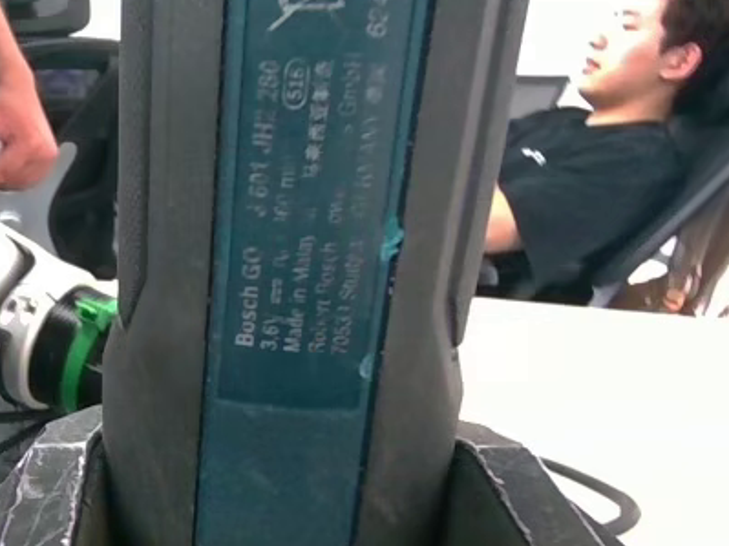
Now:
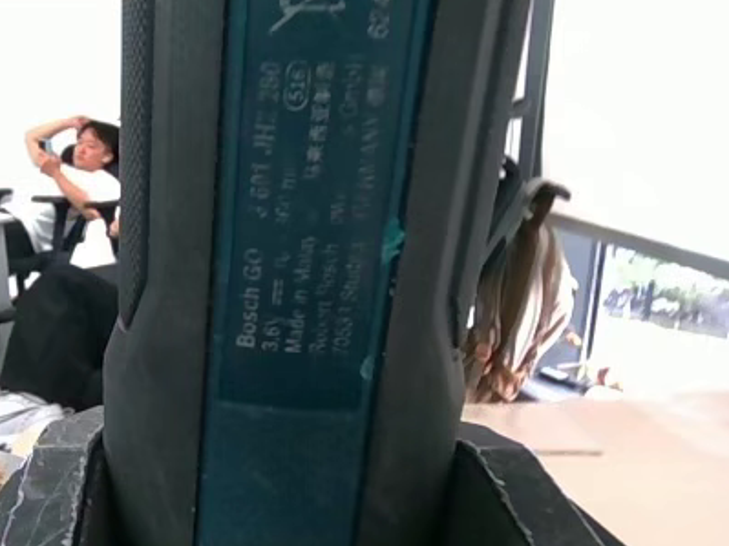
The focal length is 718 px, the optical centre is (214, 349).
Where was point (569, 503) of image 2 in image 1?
on the gripper
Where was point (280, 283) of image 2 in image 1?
moved
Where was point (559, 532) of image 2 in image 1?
on the gripper
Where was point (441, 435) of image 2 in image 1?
on the gripper
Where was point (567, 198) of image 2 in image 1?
out of view
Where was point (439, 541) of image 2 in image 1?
on the gripper
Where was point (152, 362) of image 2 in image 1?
on the gripper
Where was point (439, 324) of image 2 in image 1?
on the gripper
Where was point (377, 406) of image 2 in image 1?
on the gripper
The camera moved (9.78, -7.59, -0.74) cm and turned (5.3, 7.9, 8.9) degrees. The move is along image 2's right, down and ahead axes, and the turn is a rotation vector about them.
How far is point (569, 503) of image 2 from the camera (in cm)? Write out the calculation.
In image 1: it moves with the camera, so can't triangulate
Depth ≈ 6.8 cm
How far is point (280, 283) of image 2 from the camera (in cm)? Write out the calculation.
In image 1: it moved, so can't triangulate
Depth ≈ 6.1 cm
